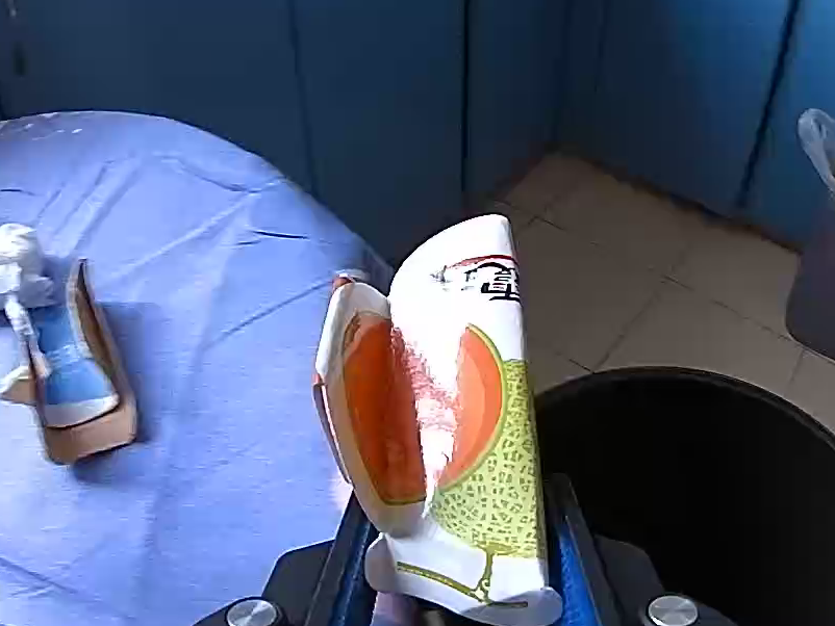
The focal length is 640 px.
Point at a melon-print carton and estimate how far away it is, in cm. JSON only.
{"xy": [423, 388], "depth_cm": 11.5}
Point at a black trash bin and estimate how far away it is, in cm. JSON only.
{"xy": [753, 515], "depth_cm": 32.9}
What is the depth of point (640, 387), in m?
0.31
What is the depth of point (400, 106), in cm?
95.9
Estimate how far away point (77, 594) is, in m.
0.15
